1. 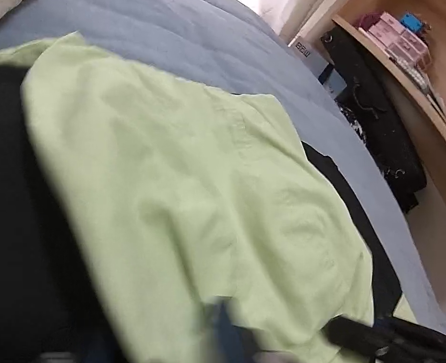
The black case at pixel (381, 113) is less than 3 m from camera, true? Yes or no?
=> yes
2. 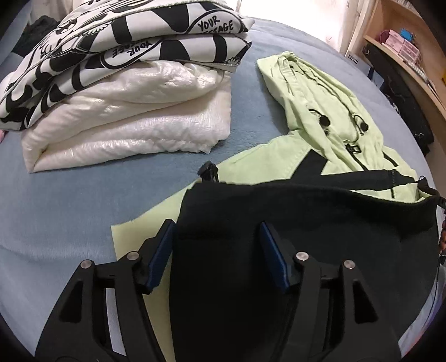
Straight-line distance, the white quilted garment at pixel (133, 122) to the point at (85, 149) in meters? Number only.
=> 0.063
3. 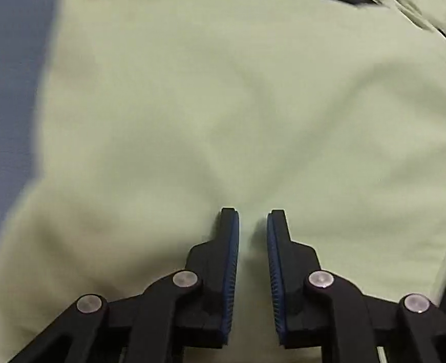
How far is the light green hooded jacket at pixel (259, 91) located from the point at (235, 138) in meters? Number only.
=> 0.029
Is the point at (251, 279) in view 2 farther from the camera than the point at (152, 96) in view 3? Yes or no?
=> no
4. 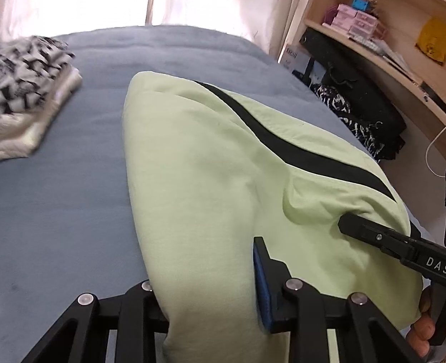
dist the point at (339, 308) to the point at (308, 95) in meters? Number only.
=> 0.902
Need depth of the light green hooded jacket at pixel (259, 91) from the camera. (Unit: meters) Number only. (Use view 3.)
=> 0.147
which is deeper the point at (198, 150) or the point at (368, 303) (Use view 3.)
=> point at (198, 150)
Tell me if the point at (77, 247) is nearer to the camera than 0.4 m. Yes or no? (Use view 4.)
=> yes
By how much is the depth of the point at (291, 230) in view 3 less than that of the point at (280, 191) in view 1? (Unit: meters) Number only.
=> 0.090
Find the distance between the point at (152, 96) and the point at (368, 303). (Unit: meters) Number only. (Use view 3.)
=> 0.116
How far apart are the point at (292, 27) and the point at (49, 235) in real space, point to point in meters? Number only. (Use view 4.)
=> 1.739
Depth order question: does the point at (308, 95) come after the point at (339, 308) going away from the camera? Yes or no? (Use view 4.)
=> yes
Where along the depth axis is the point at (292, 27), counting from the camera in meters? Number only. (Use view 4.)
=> 1.253
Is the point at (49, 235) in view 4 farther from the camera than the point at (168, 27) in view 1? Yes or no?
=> no
